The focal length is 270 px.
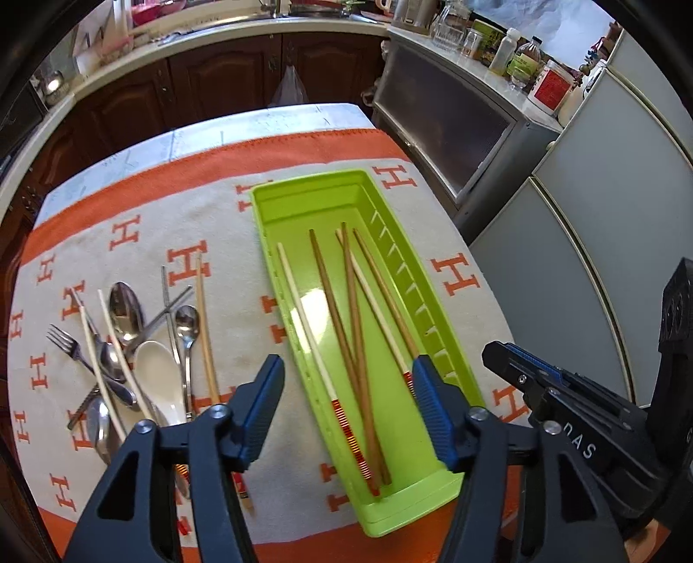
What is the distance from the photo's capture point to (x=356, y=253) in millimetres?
261

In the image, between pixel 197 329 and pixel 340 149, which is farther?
pixel 340 149

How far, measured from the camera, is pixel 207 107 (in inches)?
25.51

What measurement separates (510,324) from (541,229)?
0.26 m

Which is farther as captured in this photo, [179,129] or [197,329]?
[179,129]

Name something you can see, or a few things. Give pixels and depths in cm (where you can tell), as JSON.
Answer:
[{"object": "white spoon", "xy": [156, 377], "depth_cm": 17.4}, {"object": "brown chopstick", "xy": [352, 303], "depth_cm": 23.3}, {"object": "cloth", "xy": [433, 225], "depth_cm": 29.4}, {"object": "lime green tray", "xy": [423, 279], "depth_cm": 21.1}, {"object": "fork", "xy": [65, 344]}]

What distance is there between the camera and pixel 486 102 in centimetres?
43.1

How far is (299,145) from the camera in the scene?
322 mm

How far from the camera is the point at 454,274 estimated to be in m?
0.27

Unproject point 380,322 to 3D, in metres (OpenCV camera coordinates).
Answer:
(0.031, 0.025, 0.231)

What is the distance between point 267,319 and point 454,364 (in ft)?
0.53

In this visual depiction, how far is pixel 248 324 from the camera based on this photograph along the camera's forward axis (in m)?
0.22

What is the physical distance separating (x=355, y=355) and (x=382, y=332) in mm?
32

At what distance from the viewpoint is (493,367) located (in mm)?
147

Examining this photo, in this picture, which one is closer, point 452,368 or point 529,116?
point 452,368

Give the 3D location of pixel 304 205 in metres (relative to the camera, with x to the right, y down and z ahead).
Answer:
(-0.041, -0.091, 0.260)

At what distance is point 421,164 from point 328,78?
467mm

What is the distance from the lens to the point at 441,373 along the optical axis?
21.1 centimetres
